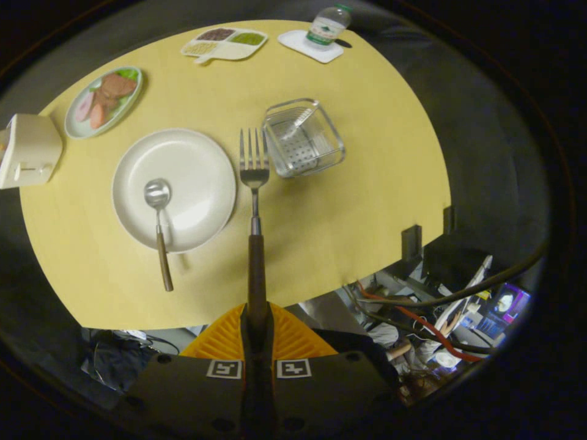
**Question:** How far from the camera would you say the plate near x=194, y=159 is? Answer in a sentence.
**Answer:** Its depth is about 27.1 cm.

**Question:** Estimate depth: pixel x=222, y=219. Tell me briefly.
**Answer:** Somewhere near 27.8 cm.

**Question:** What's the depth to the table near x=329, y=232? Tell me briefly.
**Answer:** 34.7 cm, roughly.

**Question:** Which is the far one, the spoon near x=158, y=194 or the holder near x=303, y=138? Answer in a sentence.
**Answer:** The holder is further away.

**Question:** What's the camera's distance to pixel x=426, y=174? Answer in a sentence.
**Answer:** It's roughly 38.7 cm from the lens.

